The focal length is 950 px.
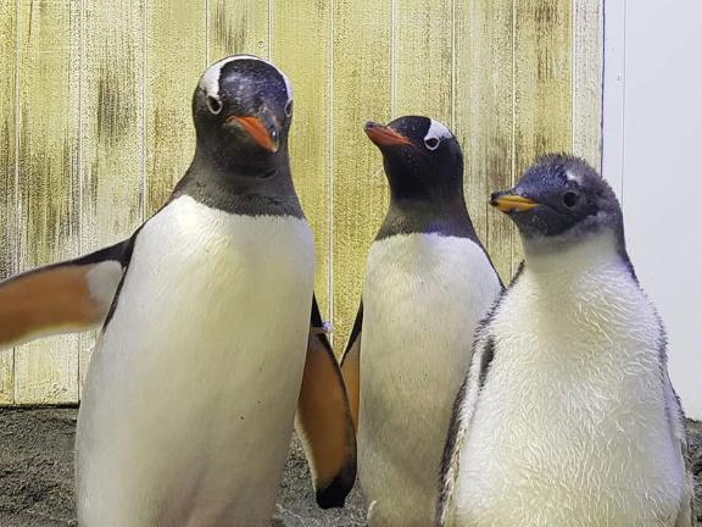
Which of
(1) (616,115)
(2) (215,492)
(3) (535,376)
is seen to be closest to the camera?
(3) (535,376)

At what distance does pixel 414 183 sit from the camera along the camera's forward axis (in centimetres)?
134

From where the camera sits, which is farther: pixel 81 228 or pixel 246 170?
pixel 81 228

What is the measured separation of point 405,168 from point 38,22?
84 cm

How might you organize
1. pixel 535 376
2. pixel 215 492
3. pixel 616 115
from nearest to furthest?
pixel 535 376 < pixel 215 492 < pixel 616 115

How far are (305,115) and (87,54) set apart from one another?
42cm

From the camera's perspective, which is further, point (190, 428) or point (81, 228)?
point (81, 228)

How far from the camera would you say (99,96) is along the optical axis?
175 centimetres

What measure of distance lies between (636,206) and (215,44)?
817 mm

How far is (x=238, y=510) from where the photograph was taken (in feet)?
3.76

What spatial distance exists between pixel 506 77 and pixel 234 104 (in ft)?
2.81

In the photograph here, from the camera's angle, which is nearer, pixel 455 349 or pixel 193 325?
pixel 193 325

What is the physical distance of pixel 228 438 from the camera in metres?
1.11

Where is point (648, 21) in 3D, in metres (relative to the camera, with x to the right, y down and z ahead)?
(0.53, -0.43, 1.71)

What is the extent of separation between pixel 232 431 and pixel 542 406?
1.21 feet

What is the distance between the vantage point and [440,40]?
1772 millimetres

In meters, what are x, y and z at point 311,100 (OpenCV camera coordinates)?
(-0.07, -0.30, 1.77)

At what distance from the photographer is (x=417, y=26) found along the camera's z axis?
178cm

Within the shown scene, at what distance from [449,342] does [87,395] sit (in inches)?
18.8

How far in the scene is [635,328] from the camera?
959mm

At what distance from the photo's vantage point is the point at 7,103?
68.5 inches

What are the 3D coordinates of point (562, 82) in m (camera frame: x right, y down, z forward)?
(0.39, -0.33, 1.75)

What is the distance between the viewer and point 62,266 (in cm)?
120
